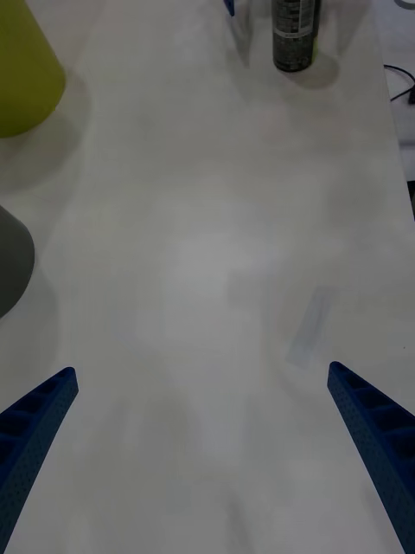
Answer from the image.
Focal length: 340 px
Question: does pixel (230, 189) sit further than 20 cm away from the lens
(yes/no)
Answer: yes

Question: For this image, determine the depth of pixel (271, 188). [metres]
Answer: 0.388

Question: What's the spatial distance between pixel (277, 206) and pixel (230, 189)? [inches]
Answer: 2.4

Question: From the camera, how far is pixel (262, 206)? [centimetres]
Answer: 38.2

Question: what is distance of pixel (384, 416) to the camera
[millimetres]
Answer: 117

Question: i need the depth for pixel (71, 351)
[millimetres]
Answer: 375

